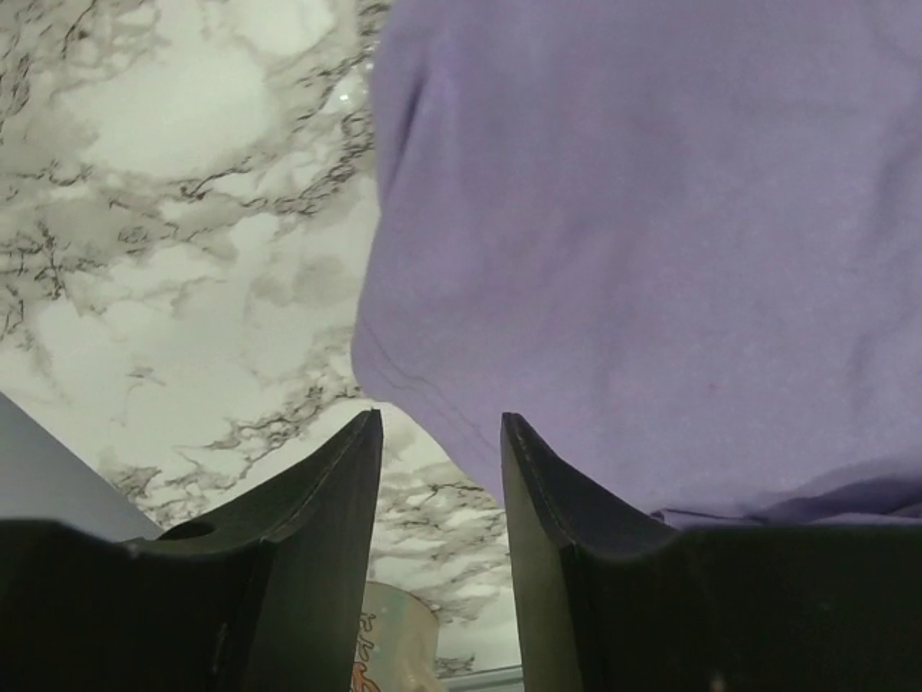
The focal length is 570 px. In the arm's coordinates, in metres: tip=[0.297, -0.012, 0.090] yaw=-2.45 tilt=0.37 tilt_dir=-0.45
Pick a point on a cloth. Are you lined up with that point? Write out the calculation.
Cloth: pixel (649, 244)
Spot straight below the gripper: (480, 298)
Offset right in the picture ≈ 0.059 m
Offset up in the picture ≈ 0.025 m
Picture right, in the arm's axes = (cos(yaw), sin(yaw)) = (cos(-2.45), sin(-2.45)) = (-0.770, -0.638)
Picture up, in the arm's axes = (-sin(yaw), cos(yaw)) = (0.638, -0.770)
Move = offset right × picture right + offset up × picture up = 0.059 × (-0.770, -0.638) + 0.025 × (0.638, -0.770) = (-0.029, -0.057) m
Target = tip + move = (0.297, -0.012) + (-0.029, -0.057) = (0.268, -0.069) m
Length of the move = √((-0.029)² + (-0.057)²) = 0.064 m
Lined up (within 0.02 m)? 0.064 ≥ 0.02, so no
